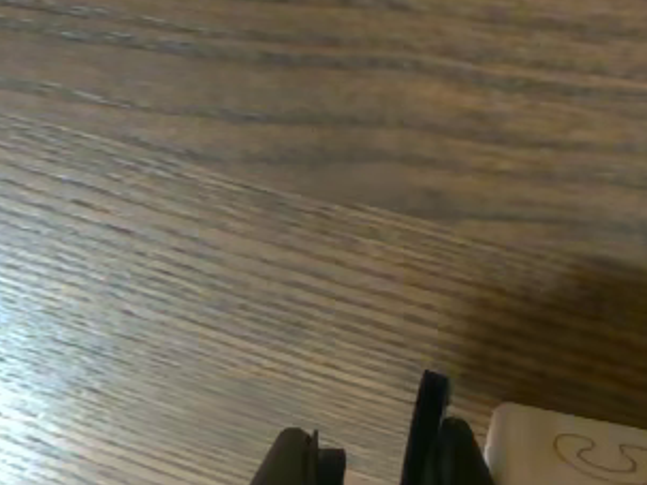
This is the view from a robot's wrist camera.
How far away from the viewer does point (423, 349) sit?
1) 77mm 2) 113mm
2)
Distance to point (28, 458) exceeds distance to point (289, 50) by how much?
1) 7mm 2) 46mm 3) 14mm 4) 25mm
4)
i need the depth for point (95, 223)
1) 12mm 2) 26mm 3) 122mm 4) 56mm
3)
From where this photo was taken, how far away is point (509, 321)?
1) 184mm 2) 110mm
2)
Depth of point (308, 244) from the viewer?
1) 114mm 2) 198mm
1)
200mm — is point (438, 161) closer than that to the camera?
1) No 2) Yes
2)
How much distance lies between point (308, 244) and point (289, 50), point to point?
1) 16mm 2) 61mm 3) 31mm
3)
